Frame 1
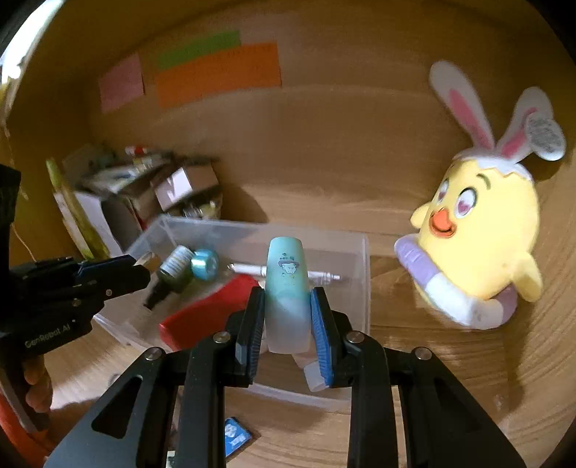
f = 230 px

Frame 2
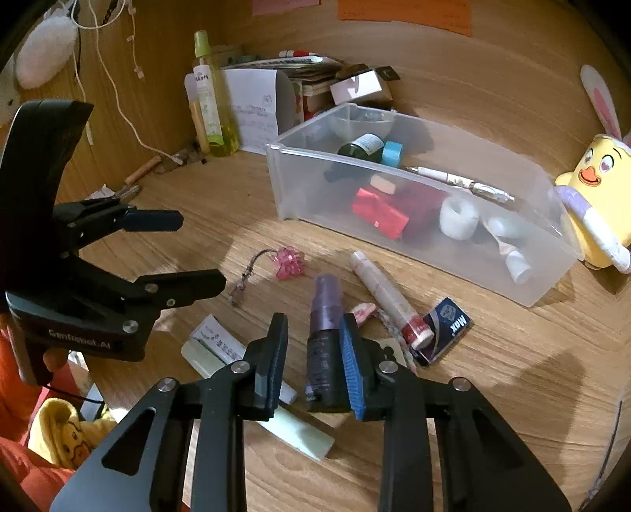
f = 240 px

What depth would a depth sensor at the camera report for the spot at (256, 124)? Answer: roughly 30.8 centimetres
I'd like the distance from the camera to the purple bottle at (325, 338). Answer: roughly 12.5 centimetres
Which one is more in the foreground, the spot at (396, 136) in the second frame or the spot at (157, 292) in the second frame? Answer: the spot at (157, 292) in the second frame
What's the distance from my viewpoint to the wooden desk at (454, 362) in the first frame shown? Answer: roughly 16.1 centimetres
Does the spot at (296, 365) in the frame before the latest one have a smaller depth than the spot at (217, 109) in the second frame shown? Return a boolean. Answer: true
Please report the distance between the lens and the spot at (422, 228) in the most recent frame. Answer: roughly 16.1 centimetres
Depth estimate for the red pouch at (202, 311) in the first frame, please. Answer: roughly 21.8 centimetres
